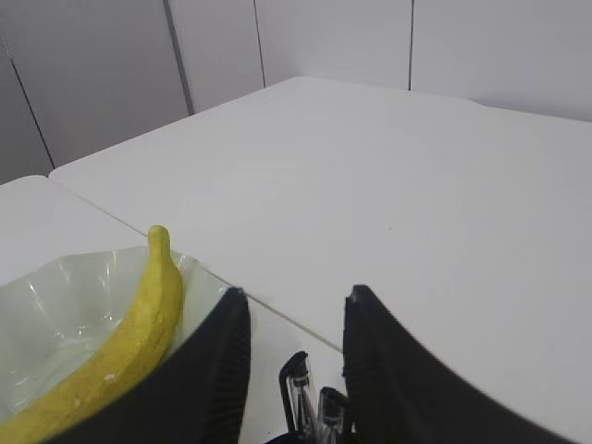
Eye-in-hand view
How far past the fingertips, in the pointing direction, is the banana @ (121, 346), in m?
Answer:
0.163 m
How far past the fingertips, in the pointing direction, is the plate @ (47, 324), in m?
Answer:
0.207 m
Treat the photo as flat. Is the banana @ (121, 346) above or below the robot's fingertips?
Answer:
below
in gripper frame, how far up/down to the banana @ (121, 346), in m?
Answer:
0.158 m down
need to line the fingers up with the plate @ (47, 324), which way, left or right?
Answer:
left
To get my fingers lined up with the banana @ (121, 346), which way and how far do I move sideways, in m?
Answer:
0.122 m left
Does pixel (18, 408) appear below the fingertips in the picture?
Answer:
yes
